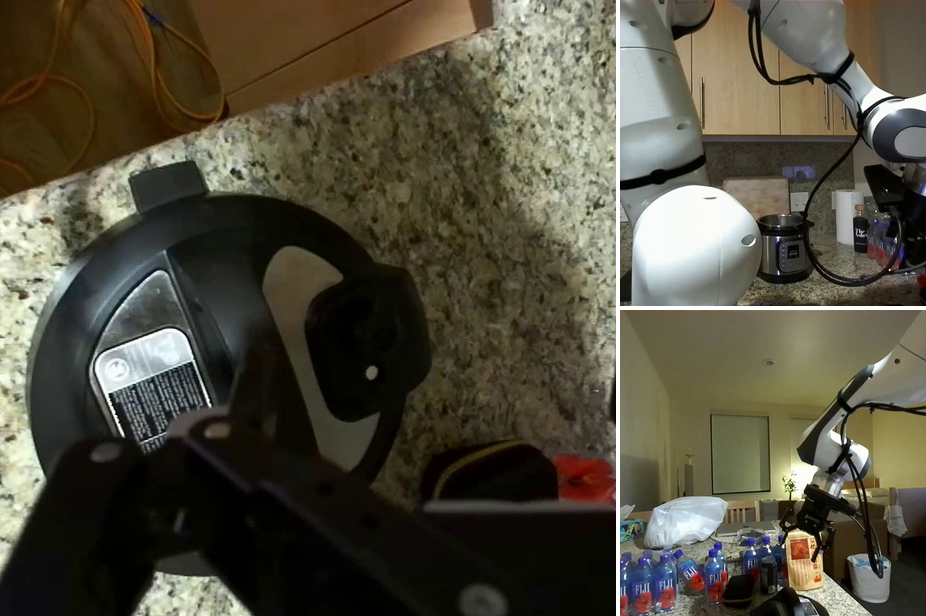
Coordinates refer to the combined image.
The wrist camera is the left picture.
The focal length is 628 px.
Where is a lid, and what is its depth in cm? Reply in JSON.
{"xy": [234, 282], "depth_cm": 30.4}
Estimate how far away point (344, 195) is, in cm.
40.1
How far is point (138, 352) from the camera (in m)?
0.311
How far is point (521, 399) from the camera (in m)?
0.492
